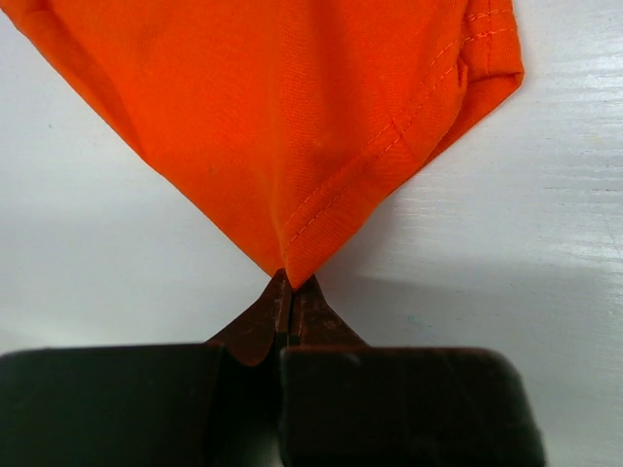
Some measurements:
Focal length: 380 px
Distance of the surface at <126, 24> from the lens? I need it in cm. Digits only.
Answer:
16.5
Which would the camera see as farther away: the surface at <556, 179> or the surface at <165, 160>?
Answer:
surface at <165, 160>
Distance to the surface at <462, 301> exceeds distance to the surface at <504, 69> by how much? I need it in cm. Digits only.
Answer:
2.6
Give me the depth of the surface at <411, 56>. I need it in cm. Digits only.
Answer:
12.2
